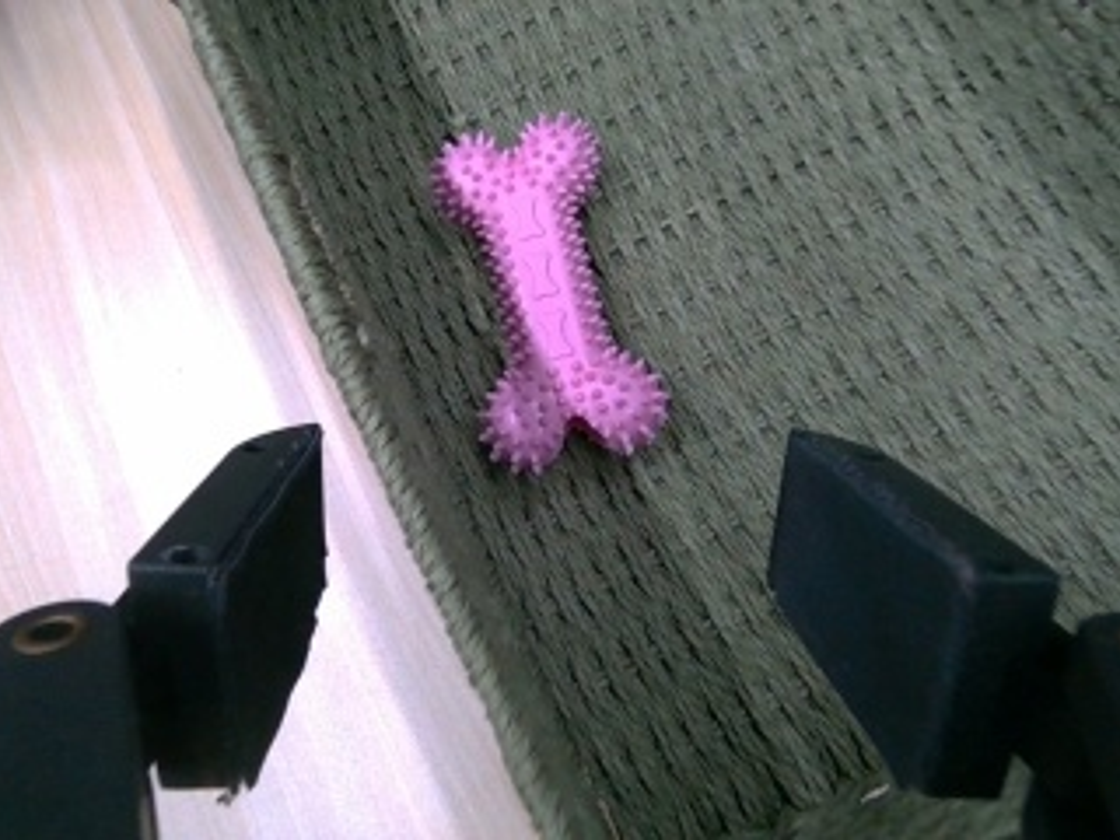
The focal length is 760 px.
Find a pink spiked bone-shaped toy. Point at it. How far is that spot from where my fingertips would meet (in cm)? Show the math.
Where the fingertips would meet: pixel (535, 464), depth ≈ 11.2 cm
Pink spiked bone-shaped toy: pixel (509, 190), depth ≈ 24.9 cm
Forward = object depth - fingertip depth = 24.9 - 11.2 = 13.7 cm
Right of the fingertips ≈ 0.2 cm
Down from the fingertips ≈ -8.1 cm
Distance = sqrt(forward^2 + right^2 + down^2) = sqrt(13.7^2 + 0.2^2 + (-8.1)^2) = 15.9 cm
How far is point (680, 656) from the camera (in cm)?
24.0
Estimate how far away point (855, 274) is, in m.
0.258
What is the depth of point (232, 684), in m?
0.070
